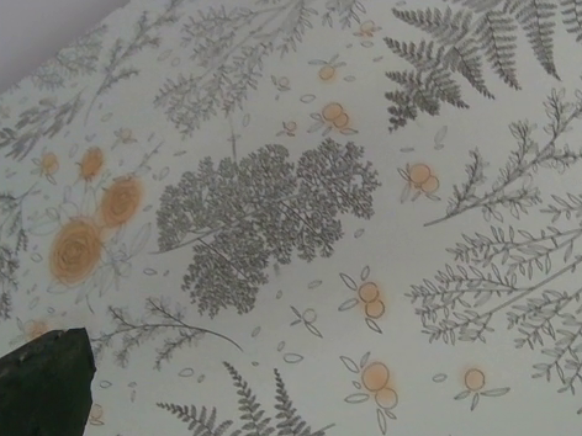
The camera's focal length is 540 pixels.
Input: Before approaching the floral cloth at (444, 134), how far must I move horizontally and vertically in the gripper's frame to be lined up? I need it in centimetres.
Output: 5.2 cm to the right and 2.5 cm down
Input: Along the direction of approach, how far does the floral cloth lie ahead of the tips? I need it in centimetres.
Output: 17.0 cm
